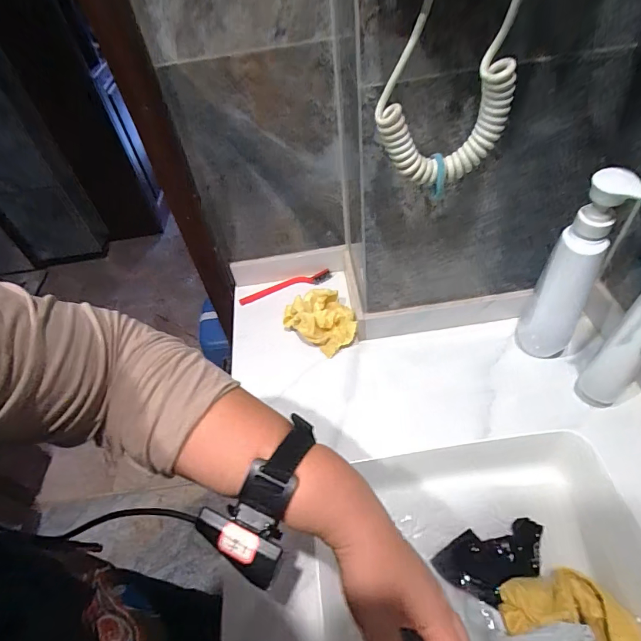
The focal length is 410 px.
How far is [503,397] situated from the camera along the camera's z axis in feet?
1.787

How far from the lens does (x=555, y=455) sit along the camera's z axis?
0.508 metres

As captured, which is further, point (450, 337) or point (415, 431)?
point (450, 337)

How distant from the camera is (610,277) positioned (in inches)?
22.18

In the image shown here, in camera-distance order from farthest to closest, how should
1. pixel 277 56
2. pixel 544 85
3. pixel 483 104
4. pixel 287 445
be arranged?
pixel 277 56, pixel 544 85, pixel 483 104, pixel 287 445

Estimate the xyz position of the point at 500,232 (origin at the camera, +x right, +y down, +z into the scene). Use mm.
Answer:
(228, -112, 522)

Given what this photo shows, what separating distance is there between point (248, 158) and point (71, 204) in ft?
5.362

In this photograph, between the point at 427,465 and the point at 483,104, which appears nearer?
the point at 483,104

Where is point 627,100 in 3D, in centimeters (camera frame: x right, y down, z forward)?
(30.9, -22.2, 41.4)

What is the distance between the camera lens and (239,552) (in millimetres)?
296

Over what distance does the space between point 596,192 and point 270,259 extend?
0.466 meters

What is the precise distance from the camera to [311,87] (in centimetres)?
51.9

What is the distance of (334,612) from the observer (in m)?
0.425

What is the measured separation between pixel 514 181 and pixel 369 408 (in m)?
0.330

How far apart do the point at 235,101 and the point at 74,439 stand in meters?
0.429

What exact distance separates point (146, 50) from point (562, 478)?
2.320ft

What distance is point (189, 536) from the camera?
48.82 inches

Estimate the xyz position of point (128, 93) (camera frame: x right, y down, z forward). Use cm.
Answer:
(-23.7, -27.9, 50.7)

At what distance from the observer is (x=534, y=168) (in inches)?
18.23

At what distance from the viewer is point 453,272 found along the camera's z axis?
563 mm

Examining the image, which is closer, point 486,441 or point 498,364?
point 486,441

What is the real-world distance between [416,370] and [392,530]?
1.047ft

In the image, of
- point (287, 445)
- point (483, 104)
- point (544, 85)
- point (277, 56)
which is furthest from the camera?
point (277, 56)
